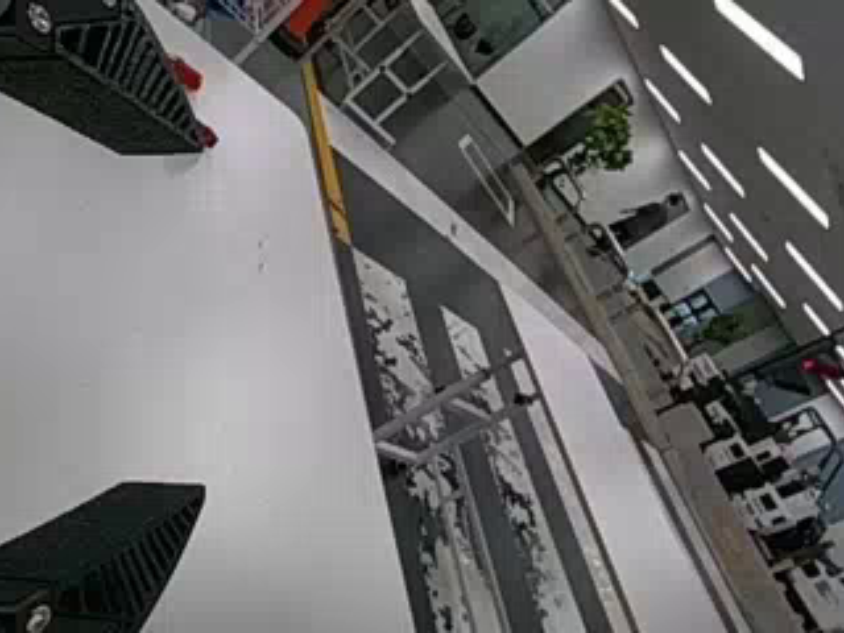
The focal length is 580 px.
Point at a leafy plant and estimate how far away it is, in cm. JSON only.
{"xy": [605, 154], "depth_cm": 764.8}
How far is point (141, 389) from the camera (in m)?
0.435
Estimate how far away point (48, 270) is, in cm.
42.5
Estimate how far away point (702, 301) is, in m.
8.167
